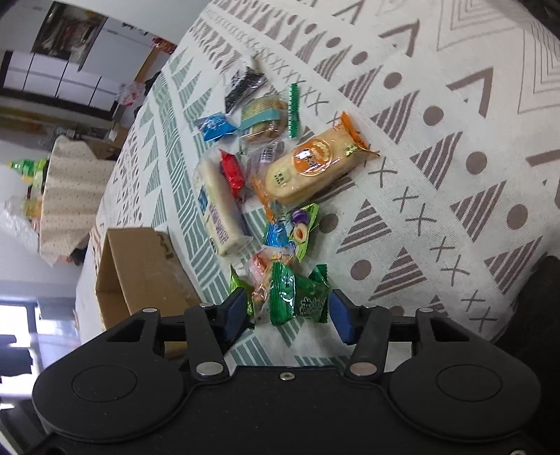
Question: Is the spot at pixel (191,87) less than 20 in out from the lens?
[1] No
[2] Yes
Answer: [2]

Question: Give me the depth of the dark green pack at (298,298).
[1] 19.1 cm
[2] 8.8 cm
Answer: [1]

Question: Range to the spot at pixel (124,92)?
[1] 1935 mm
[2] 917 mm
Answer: [1]

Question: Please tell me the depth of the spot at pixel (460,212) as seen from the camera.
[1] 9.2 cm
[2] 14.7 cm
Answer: [2]

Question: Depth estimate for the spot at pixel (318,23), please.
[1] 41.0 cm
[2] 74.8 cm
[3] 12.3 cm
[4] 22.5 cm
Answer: [4]

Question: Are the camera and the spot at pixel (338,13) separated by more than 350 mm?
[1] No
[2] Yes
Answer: [1]

